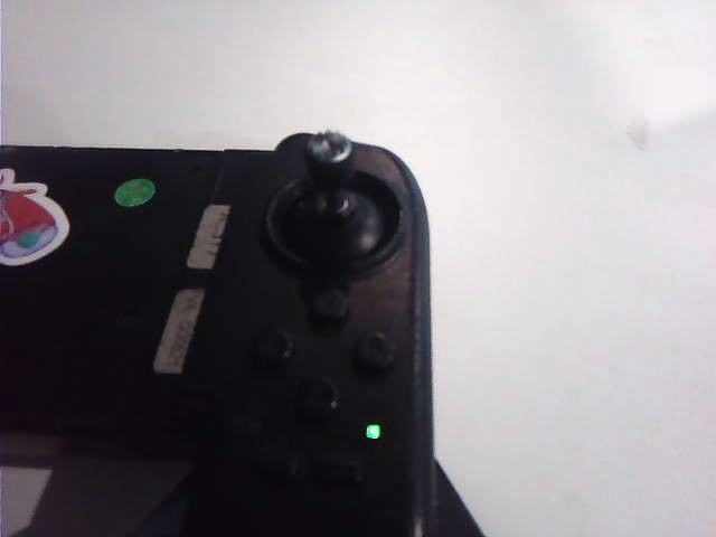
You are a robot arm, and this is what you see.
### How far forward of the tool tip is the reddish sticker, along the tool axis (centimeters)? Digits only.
5.0

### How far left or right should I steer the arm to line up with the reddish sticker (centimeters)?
left by 7.4

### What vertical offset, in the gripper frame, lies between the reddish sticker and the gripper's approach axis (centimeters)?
up by 2.5

